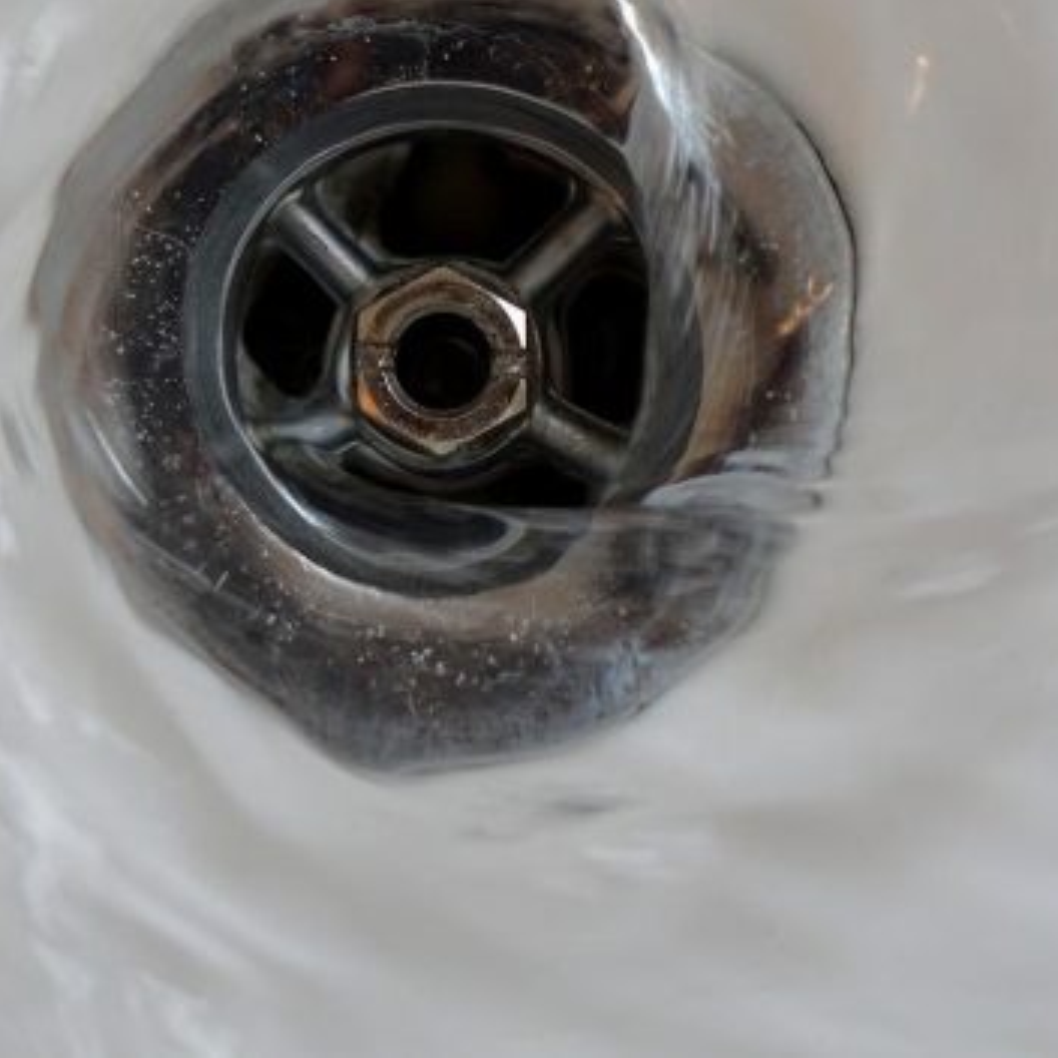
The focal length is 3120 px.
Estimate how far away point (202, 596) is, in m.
0.250
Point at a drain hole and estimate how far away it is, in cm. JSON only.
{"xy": [464, 196], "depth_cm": 26.6}
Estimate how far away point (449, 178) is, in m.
0.265
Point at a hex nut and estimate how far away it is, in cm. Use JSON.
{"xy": [473, 413], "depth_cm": 26.0}
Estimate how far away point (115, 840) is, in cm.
24.2
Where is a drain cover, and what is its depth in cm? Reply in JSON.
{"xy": [446, 344], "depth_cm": 26.4}
